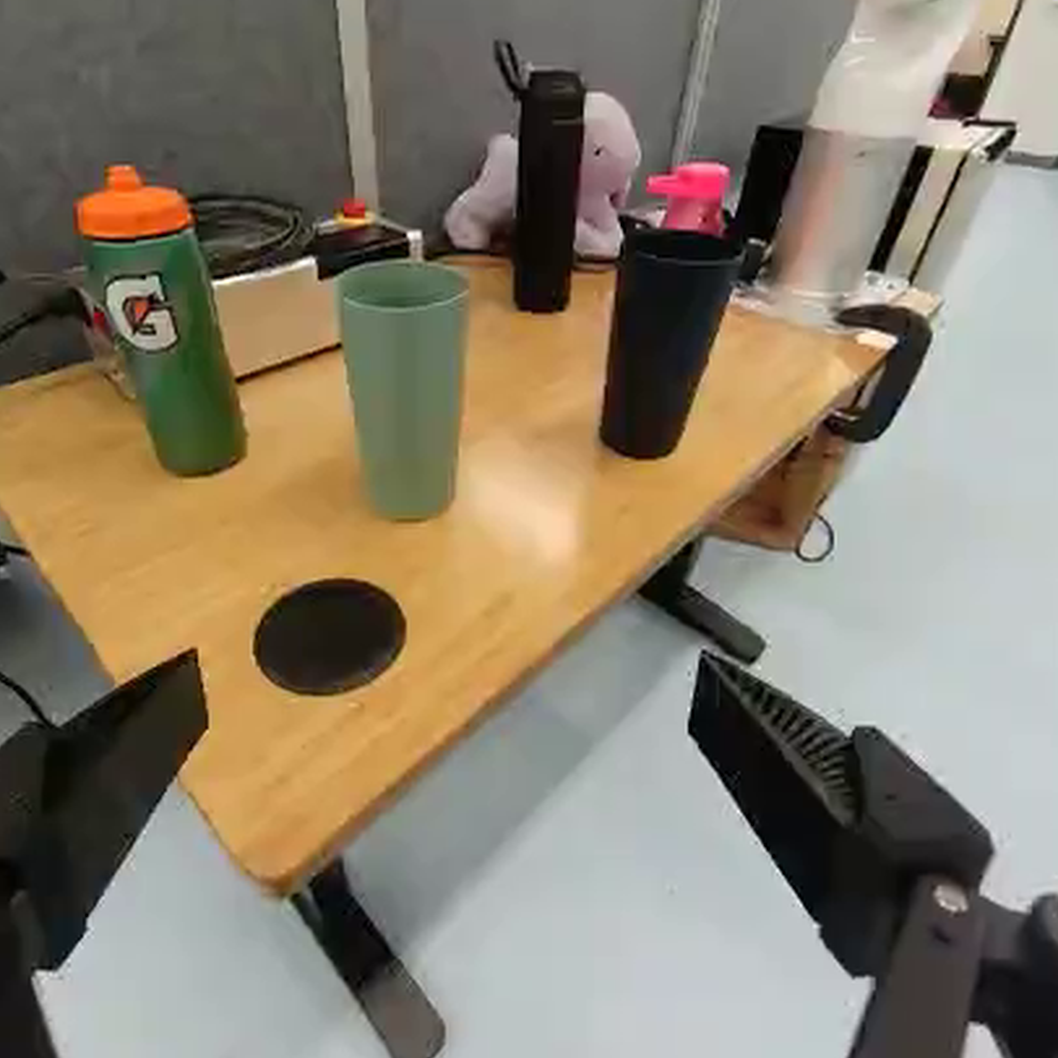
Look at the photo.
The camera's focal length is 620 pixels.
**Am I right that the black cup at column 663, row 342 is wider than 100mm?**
no

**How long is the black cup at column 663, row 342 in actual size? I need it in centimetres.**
approximately 18.0cm

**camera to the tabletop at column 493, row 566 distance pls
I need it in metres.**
approximately 0.433m

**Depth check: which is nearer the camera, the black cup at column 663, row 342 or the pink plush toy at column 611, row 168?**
the black cup

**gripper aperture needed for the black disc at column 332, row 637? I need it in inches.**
approximately 3.6in

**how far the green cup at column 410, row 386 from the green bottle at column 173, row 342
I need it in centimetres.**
approximately 18.1cm

